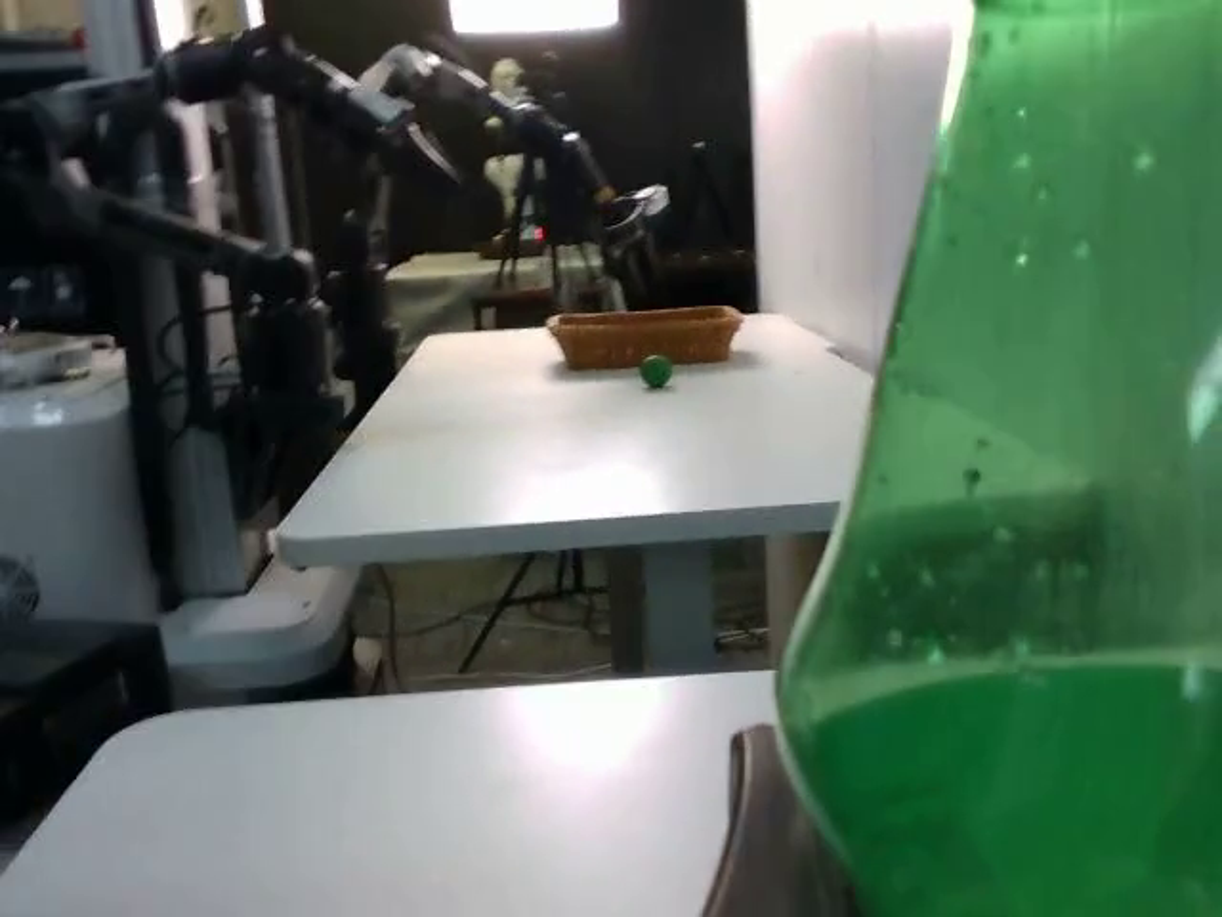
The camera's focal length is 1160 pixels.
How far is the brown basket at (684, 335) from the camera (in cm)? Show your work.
Physical size ≈ 26.3 cm
Edge pixels: (557, 343), (735, 333)
Size in the image = √((735 − 557)² + (343 − 333)²) = 178 px
Depth = focal length × physical size / size in the image = 1160 × 26.3 / 178 = 171.4 cm
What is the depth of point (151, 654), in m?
1.31
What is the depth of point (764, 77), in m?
2.13
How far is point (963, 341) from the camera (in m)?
0.08
